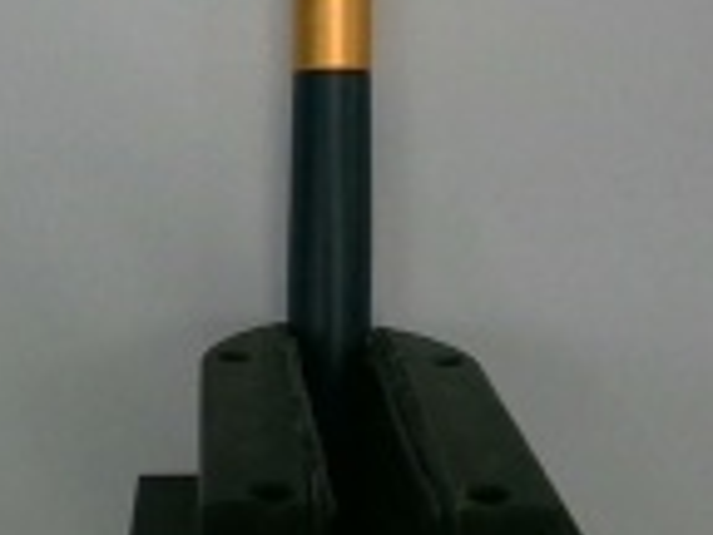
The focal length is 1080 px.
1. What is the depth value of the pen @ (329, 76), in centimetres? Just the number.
9.8
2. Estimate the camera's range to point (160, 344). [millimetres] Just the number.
107
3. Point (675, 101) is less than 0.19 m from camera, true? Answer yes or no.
Yes
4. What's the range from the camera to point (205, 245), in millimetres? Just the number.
107
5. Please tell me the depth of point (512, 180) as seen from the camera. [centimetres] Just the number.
11.0
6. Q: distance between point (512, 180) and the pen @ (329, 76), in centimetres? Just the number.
2.3
